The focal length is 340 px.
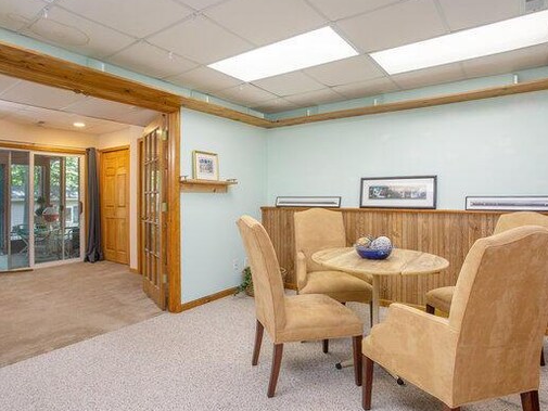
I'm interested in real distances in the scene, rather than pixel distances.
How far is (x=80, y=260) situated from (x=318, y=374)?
5.49 meters

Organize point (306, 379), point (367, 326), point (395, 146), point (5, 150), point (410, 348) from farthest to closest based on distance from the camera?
point (5, 150) → point (395, 146) → point (367, 326) → point (306, 379) → point (410, 348)

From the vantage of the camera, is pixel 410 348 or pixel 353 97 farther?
pixel 353 97

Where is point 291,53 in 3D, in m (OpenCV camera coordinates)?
(0.15, -1.33, 2.97)

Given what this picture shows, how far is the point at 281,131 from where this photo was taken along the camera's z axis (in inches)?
189

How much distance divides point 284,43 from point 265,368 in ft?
8.30

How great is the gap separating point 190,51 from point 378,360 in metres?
2.67

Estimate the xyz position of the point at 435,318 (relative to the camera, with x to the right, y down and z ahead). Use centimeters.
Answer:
(74, 52, 160)

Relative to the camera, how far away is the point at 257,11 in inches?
88.6

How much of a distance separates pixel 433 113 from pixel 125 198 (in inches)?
195

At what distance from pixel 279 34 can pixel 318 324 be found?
2107 millimetres

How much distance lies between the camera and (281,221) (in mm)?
4639

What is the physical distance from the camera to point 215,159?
13.3ft

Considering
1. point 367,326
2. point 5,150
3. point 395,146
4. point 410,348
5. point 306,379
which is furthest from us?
point 5,150

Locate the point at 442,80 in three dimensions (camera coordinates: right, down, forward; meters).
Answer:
(1.77, -1.32, 3.65)

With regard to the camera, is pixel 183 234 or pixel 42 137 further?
pixel 42 137

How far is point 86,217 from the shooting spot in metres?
6.30

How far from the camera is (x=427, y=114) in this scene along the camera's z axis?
3.79m

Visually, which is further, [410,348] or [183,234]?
[183,234]

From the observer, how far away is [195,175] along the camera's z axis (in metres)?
3.81

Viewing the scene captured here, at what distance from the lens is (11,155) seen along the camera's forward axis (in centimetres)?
548

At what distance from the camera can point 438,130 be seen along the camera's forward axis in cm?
373

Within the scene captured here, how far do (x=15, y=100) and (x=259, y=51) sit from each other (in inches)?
106
